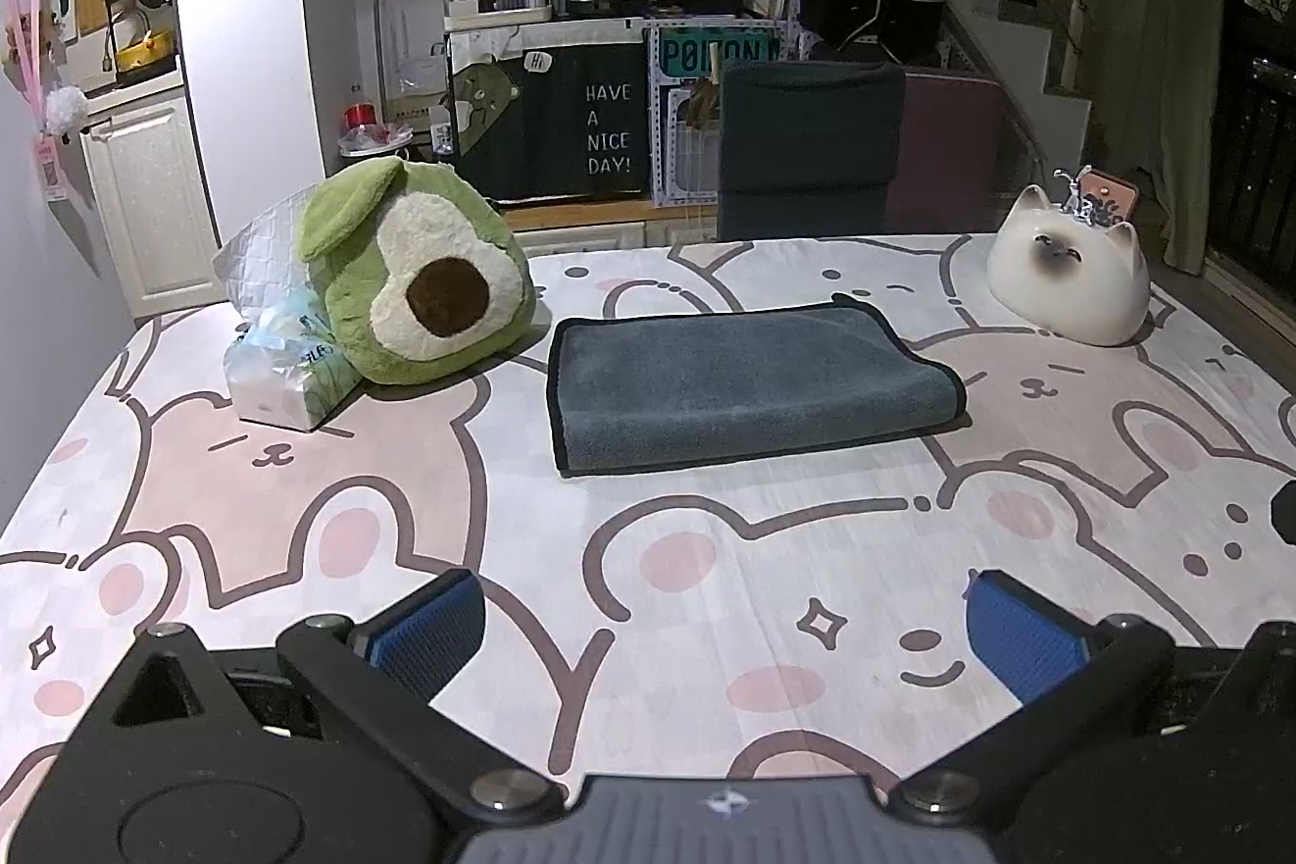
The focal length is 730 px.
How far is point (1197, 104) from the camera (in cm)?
238.9
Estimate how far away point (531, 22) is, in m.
1.901
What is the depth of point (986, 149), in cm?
209.1
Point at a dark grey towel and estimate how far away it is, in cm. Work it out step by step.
Location: (675, 391)
Endpoints: (548, 400), (945, 367)
Span in pixels = sqrt((945 - 548)^2 + (400 - 367)^2) = 398 px
Actual span ≈ 29.6 cm
Distance from the camera = focal length * actual span / span in pixels = 730 * 29.6 / 398 = 54.3 cm
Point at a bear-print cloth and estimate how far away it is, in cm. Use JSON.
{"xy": [768, 617], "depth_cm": 38.9}
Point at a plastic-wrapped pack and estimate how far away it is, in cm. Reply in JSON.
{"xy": [288, 374], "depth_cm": 47.8}
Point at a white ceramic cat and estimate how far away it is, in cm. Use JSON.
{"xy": [1072, 277], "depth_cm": 62.1}
